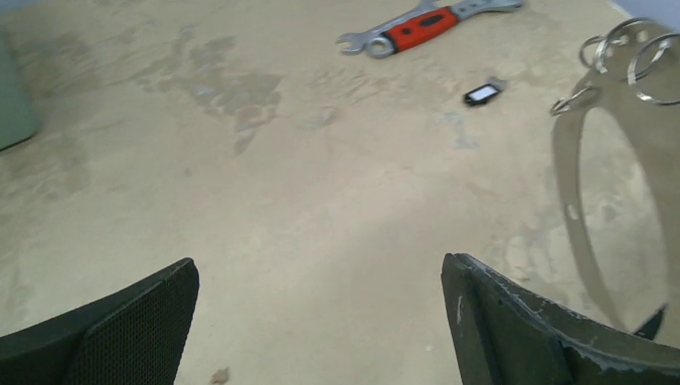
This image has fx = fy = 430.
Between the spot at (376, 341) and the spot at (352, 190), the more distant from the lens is the spot at (352, 190).
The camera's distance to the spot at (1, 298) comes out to 380 millimeters.
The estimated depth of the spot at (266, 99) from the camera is 496 millimeters.
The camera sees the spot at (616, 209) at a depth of 452 millimeters.
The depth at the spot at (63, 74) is 498 millimeters.
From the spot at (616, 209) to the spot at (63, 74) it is 633 millimeters.
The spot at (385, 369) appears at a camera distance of 369 millimeters.
